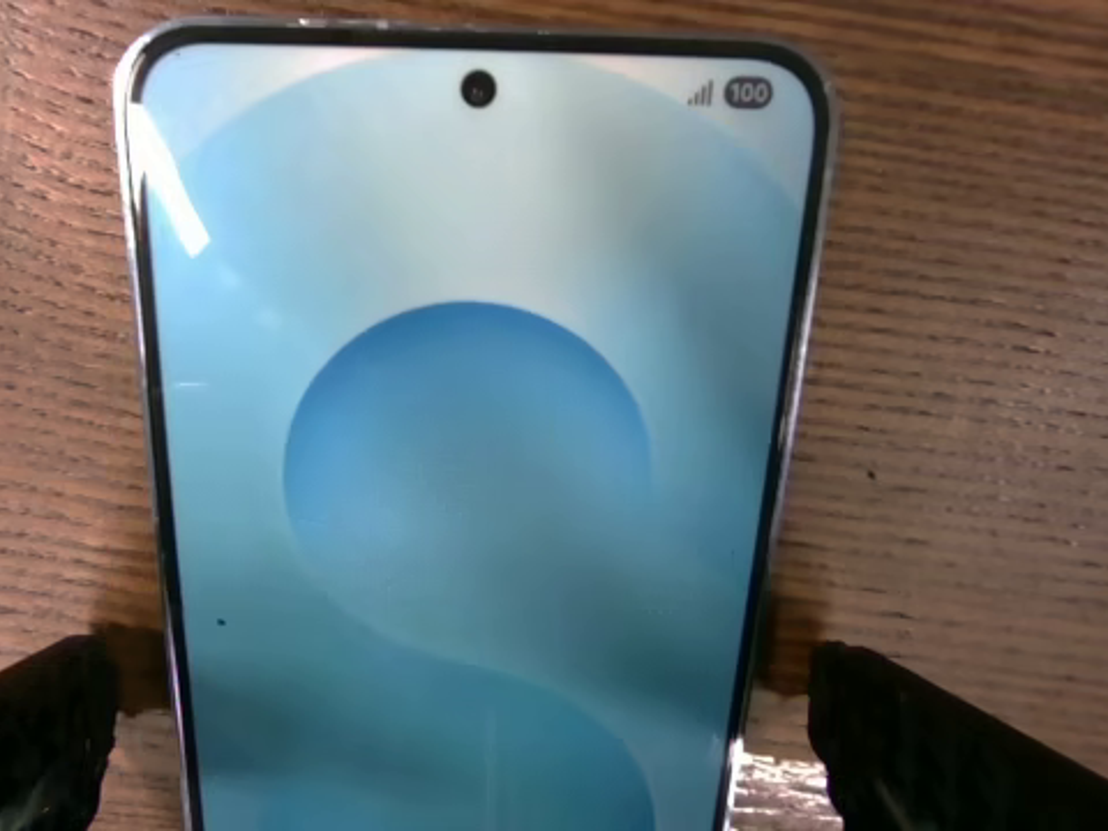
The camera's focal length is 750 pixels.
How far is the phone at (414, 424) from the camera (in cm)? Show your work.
Real size ≈ 7.3 cm
Edges: (148, 424), (790, 424)
Apparent size = 790 - 148 = 642 px
Depth = focal length * real size / apparent size = 750 * 7.3 / 642 = 8.5 cm
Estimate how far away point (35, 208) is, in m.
0.084
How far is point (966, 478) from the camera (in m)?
0.095
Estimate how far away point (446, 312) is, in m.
0.081
